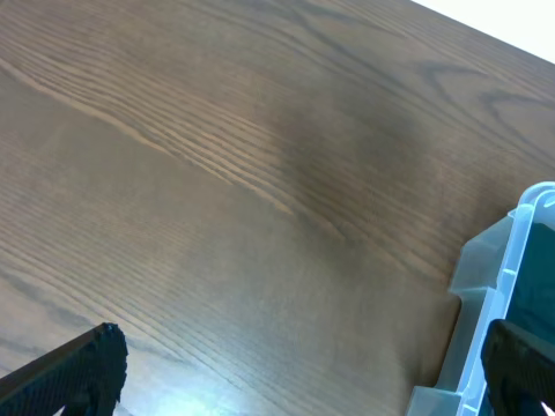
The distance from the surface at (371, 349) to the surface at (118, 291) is 26.4cm.
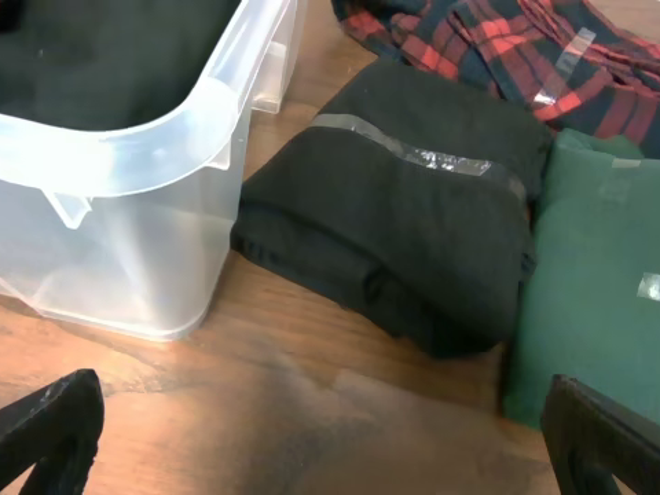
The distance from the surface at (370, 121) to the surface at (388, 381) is 13.6cm.
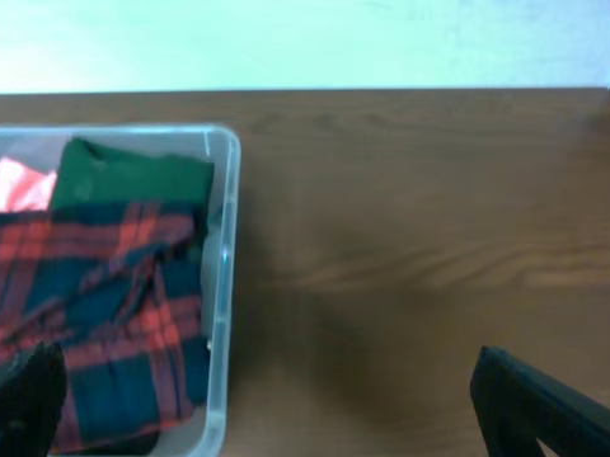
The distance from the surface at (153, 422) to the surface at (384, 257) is 28.7cm.
